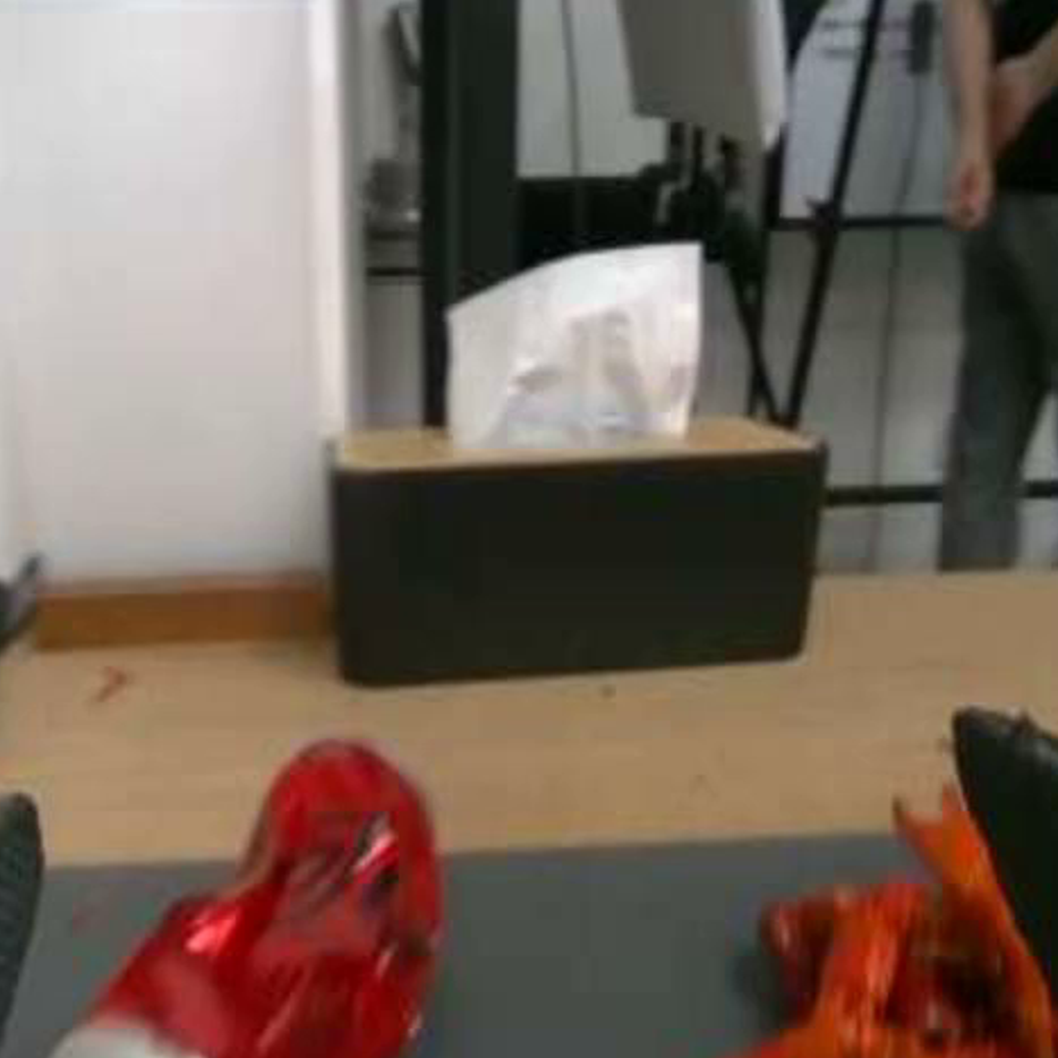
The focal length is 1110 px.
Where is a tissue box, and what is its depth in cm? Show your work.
Location: (651, 551)
Endpoints: (334, 559), (814, 542)
Span in pixels = √((814 - 334)² + (559 - 542)²) = 480 px
True span ≈ 22.5 cm
Depth = focal length · true span / span in pixels = 1110 · 22.5 / 480 = 52.0 cm
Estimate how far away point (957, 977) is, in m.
0.283
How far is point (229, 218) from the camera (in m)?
0.534
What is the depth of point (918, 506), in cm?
270.2
